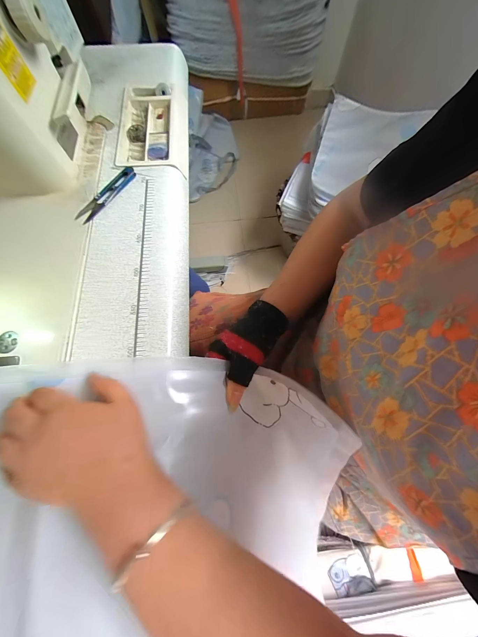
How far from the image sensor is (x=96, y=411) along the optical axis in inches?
8.21

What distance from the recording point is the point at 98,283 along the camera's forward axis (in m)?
0.297

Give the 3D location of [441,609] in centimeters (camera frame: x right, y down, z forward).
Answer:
(37.8, 54.3, 45.8)

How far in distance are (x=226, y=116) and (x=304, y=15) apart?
54.8 centimetres

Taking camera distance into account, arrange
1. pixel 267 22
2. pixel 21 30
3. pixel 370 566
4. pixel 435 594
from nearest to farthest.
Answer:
1. pixel 21 30
2. pixel 435 594
3. pixel 370 566
4. pixel 267 22

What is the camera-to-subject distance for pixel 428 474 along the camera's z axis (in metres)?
0.155

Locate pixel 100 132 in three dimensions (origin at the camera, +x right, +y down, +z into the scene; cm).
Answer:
(-21.6, -29.0, 38.3)

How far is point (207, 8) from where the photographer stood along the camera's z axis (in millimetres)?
1066

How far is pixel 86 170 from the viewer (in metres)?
0.357

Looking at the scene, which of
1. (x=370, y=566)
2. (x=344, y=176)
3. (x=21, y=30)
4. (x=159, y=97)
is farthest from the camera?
(x=344, y=176)

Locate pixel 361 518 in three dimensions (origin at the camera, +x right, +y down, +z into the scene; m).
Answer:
(0.175, 0.286, 0.352)

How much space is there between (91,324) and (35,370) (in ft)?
0.231

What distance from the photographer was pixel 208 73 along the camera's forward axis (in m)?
1.279

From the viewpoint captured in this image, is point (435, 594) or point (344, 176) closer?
point (435, 594)

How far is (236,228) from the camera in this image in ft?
4.137

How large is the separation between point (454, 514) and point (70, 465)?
0.831ft

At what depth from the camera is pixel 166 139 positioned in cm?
38.4

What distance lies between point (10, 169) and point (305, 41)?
167.3 cm

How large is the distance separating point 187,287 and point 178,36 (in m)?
1.488

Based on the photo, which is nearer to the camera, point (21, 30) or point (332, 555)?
point (21, 30)

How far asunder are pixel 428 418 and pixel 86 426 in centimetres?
24.8

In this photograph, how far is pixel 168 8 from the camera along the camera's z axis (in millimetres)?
1071

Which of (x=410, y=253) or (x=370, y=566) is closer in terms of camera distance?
(x=410, y=253)
